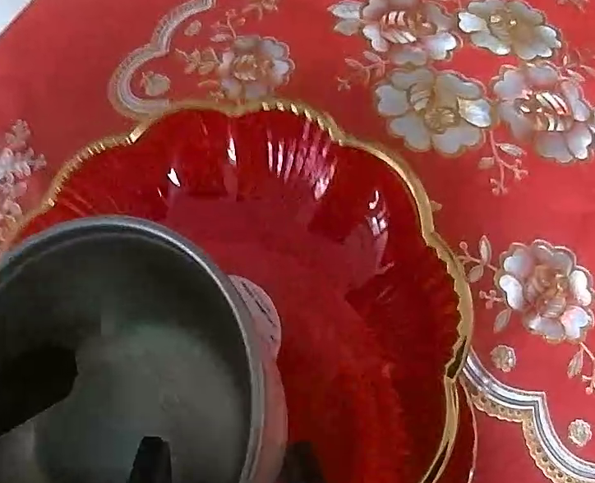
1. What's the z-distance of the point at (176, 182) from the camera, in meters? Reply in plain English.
From where the picture was taken, the point at (176, 182) is about 0.181 m away.
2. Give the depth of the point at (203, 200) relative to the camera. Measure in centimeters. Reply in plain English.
In this image, the depth of the point at (203, 200) is roughly 18.1 cm.
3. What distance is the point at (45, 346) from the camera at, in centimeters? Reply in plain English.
The point at (45, 346) lies at roughly 13.5 cm from the camera.
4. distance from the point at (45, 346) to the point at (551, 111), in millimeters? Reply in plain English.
Straight-line distance, the point at (45, 346) to the point at (551, 111): 251 mm.
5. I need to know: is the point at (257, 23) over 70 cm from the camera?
no
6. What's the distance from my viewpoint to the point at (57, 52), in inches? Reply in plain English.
The point at (57, 52) has a depth from the camera of 13.0 in.
